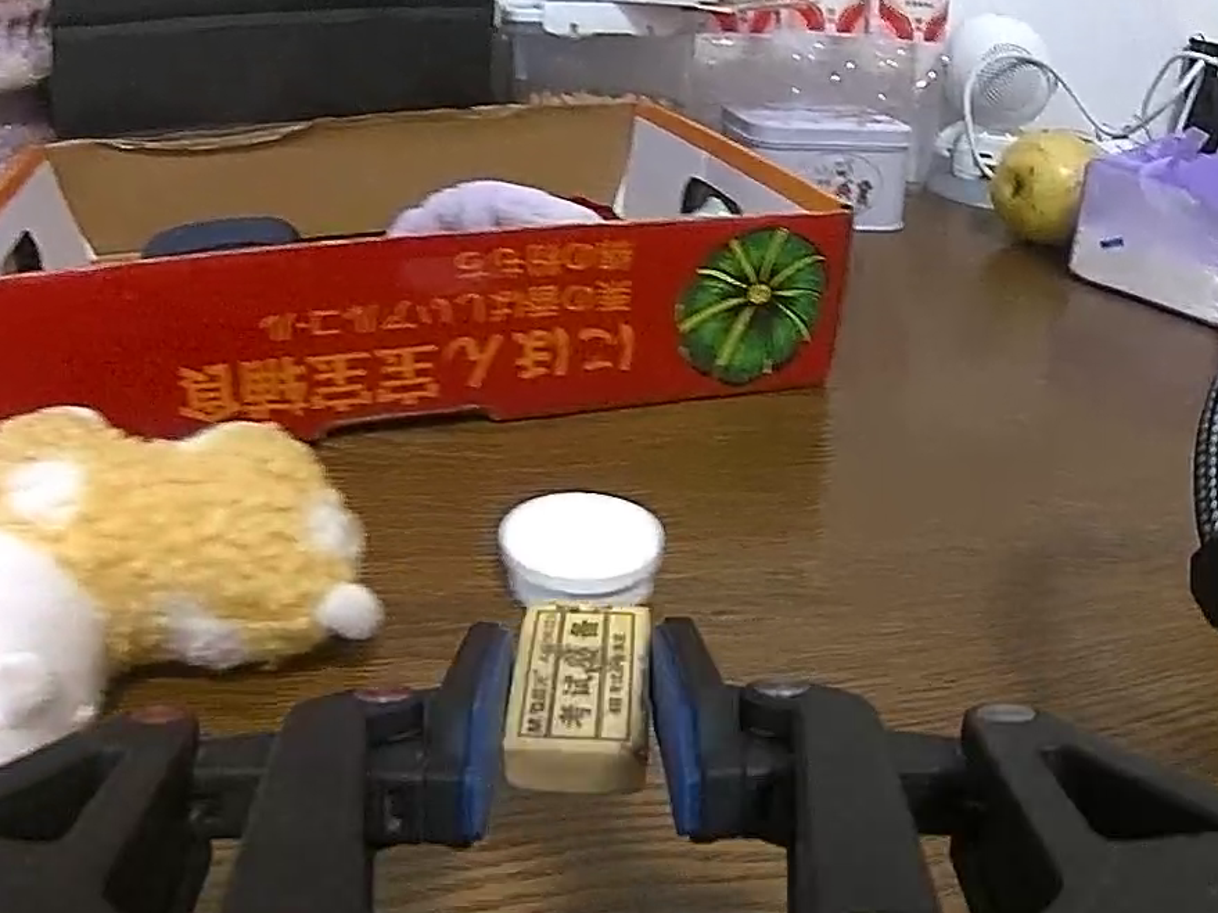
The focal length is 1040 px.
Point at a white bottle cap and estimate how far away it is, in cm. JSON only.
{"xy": [568, 546], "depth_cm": 26.1}
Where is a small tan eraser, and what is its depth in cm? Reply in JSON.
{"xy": [575, 722], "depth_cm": 12.3}
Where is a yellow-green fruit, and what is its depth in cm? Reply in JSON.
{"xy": [1038, 178], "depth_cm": 54.8}
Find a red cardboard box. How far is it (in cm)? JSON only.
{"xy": [36, 302], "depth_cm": 28.6}
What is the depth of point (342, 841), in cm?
7.2
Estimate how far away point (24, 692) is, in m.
0.165
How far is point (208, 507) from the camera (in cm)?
21.4
